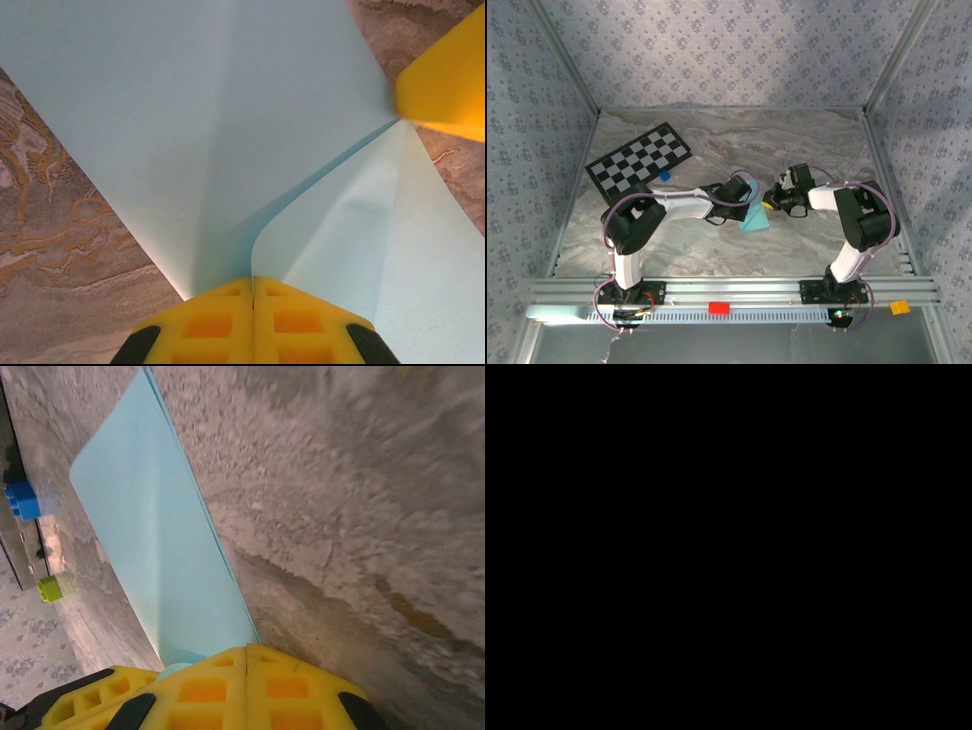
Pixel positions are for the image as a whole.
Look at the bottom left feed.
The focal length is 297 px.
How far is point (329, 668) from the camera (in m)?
0.073
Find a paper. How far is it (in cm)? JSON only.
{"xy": [163, 541], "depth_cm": 12.0}
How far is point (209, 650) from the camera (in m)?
0.121
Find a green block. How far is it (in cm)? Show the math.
Pixel: (52, 587)
Edges: (44, 577), (53, 601)
Apparent size = √((53 − 44)² + (601 − 577)²) = 26 px
Physical size ≈ 4.0 cm
Distance from the camera = focal length × physical size / apparent size = 297 × 4.0 / 26 = 45.7 cm
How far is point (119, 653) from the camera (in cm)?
26.8
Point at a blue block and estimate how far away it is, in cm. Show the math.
Pixel: (23, 499)
Edges: (16, 482), (28, 519)
Apparent size = √((28 − 16)² + (519 − 482)²) = 39 px
Physical size ≈ 4.2 cm
Distance from the camera = focal length × physical size / apparent size = 297 × 4.2 / 39 = 32.0 cm
